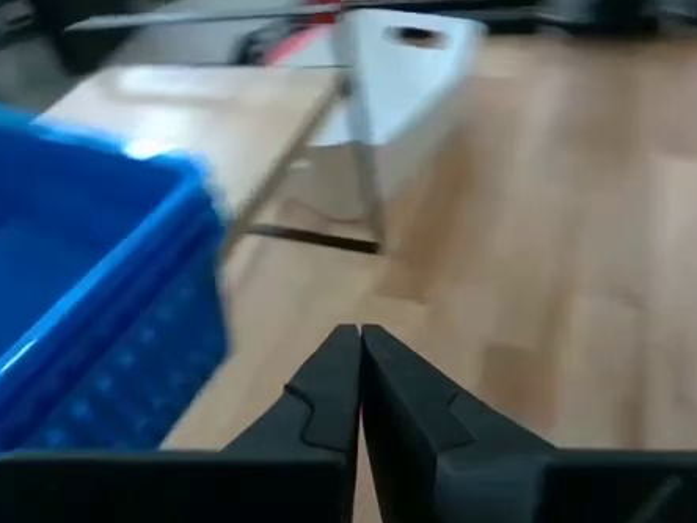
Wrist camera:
What is the distance between the camera and the surface at column 693, row 340? In inches, please. Reply in plain English. -> Close to 11.8 inches.
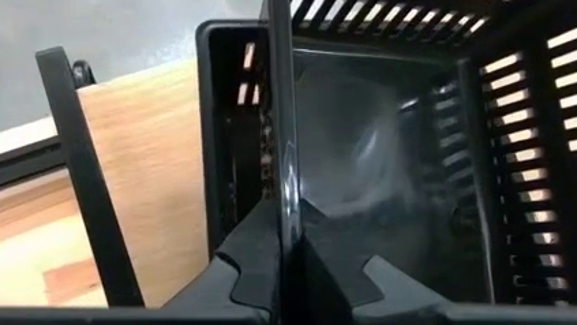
What is the distance between the camera and the black basket @ column 449, row 127? In inches, please. Reply in plain English. -> Close to 8.0 inches.
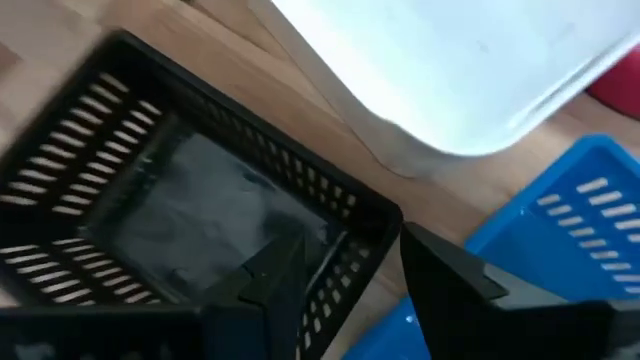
What is the distance between the camera and the black basket @ column 190, row 220? In inches, please. Reply in plain English. -> Close to 7.2 inches.
